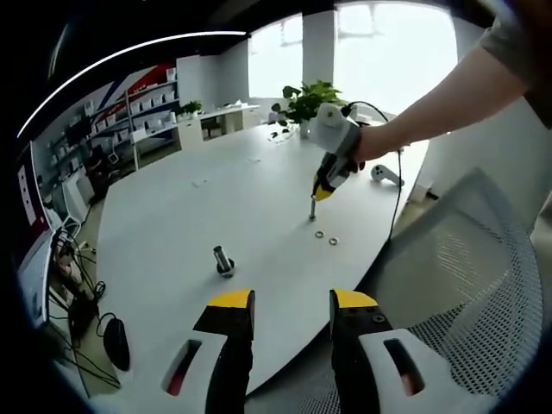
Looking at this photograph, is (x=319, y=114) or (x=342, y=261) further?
(x=342, y=261)

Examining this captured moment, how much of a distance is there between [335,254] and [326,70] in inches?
118.26

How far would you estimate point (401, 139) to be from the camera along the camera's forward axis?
239 mm

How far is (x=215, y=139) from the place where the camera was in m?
1.105

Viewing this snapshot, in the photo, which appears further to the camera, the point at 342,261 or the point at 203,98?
the point at 203,98

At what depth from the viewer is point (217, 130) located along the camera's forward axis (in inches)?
158.53

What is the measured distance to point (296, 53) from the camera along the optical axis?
258.2 cm

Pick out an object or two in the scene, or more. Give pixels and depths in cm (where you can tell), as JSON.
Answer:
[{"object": "thin upright threaded stud", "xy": [313, 210], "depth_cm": 42.7}, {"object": "mesh chair", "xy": [466, 259]}, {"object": "thicker metal post", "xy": [224, 260], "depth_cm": 30.0}, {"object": "white controller", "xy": [384, 172], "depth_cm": 58.9}, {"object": "mouse", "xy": [116, 343]}]

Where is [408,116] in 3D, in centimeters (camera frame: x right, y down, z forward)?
(19.1, -14.9, 21.7)

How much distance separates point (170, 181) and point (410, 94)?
9.047 feet

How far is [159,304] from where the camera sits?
25.2 cm

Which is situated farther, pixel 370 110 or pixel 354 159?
pixel 370 110

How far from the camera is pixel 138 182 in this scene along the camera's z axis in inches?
26.59

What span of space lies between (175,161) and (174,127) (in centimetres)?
223.0

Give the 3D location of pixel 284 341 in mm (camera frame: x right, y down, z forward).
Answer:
(-7, 199, 226)

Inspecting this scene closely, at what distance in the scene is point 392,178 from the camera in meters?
0.578

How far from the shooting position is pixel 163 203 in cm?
52.2

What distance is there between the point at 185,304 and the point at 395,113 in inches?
111.87
